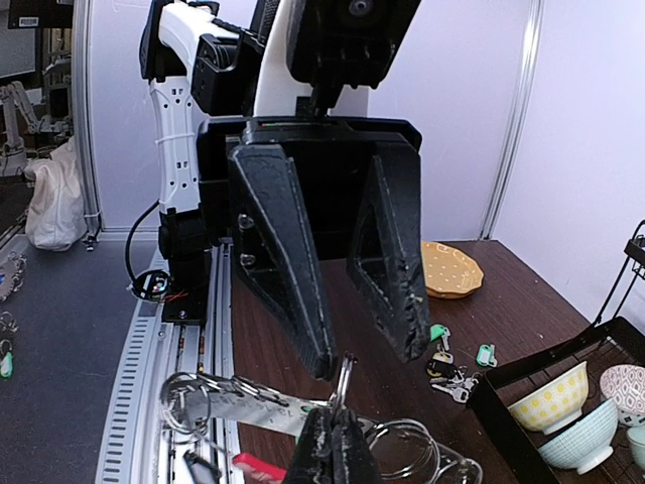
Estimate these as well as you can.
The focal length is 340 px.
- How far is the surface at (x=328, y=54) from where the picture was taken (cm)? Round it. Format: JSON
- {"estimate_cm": 10}
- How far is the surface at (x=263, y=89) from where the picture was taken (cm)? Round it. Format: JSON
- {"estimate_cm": 13}
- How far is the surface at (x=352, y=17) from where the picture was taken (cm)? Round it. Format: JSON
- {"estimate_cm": 9}
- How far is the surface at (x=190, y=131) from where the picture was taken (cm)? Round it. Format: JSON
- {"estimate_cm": 44}
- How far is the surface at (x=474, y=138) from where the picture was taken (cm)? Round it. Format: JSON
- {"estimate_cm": 78}
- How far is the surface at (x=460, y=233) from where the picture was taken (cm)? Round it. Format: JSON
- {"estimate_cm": 92}
